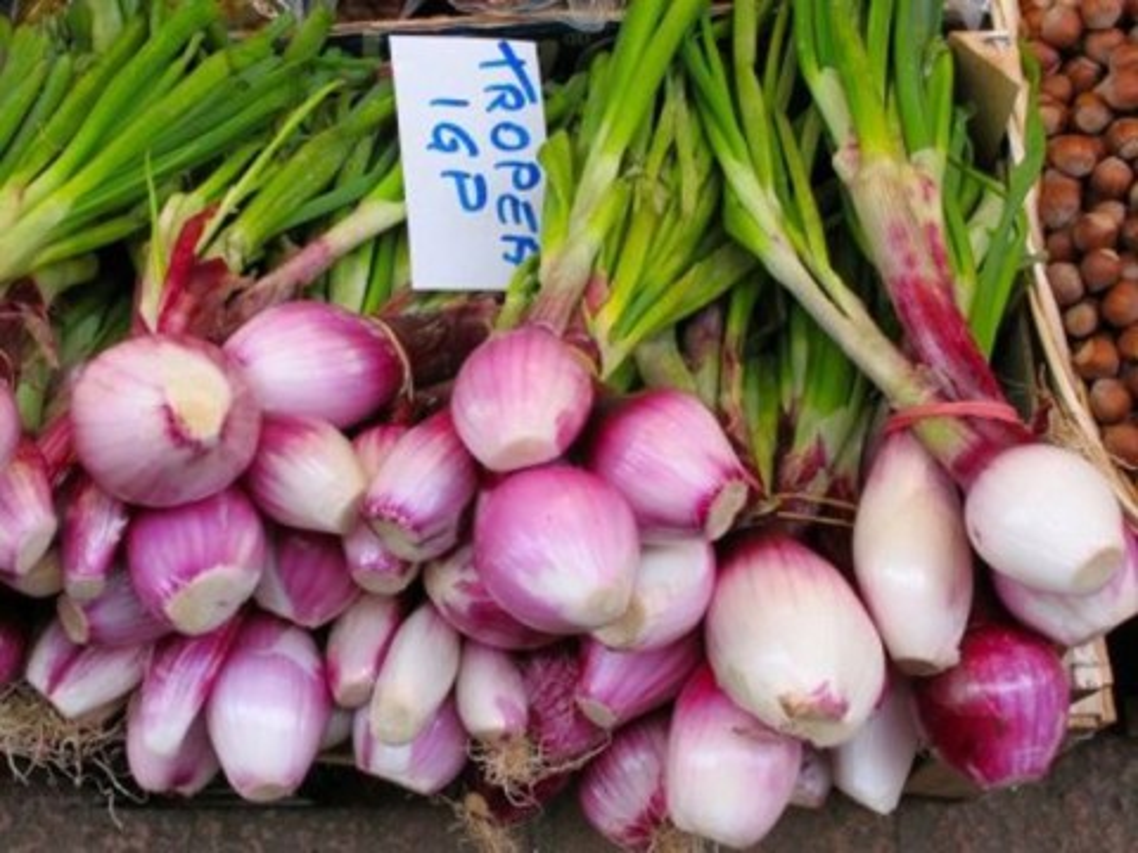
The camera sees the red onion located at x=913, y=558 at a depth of 73 cm.
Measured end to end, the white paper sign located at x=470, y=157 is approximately 10 cm.
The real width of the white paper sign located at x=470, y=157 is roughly 5 cm.
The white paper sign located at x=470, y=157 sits 89 cm from the camera.
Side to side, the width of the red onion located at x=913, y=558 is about 4 cm.
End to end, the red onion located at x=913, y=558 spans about 8 cm.
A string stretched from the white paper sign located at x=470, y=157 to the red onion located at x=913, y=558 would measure 26 cm.
